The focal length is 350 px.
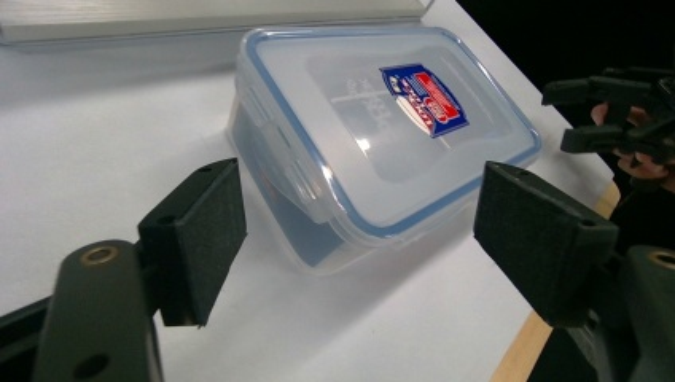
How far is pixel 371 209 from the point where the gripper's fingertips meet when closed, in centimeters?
3.9

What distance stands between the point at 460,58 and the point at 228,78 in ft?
0.548

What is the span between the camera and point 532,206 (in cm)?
8.4

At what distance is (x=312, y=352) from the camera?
16.9 centimetres

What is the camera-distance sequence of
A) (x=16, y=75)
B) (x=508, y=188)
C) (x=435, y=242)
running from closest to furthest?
(x=508, y=188) → (x=16, y=75) → (x=435, y=242)

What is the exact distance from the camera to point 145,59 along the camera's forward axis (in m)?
0.214

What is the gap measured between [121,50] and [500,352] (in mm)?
304

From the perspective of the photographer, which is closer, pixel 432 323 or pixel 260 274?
pixel 260 274

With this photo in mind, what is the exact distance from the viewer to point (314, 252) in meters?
0.179

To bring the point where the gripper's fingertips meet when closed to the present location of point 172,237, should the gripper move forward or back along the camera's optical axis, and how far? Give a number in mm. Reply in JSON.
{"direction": "back", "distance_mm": 38}

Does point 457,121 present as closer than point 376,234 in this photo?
No

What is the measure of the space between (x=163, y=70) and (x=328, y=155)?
139 millimetres

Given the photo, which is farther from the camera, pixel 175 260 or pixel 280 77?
pixel 280 77

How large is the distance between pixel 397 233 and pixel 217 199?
0.079m

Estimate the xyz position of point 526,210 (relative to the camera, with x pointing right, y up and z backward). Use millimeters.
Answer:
(47, -5, -85)

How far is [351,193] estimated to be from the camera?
14.3cm

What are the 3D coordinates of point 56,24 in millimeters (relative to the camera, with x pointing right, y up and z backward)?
(-152, 90, -185)

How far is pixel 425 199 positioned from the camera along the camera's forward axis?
16.0 cm

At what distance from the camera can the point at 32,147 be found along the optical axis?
16.0cm

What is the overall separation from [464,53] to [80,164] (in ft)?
0.834

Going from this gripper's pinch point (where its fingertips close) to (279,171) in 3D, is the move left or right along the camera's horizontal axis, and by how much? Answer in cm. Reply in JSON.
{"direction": "left", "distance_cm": 3.2}

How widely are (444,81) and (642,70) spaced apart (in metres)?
0.251

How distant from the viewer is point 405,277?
8.55 inches

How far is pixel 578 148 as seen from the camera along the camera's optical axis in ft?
0.961

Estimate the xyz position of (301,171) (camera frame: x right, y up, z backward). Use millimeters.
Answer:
(-15, 9, -146)

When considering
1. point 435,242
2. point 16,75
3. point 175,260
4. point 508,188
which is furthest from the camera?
point 435,242

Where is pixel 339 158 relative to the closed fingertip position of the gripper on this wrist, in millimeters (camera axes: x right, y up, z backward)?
(-4, 10, -42)
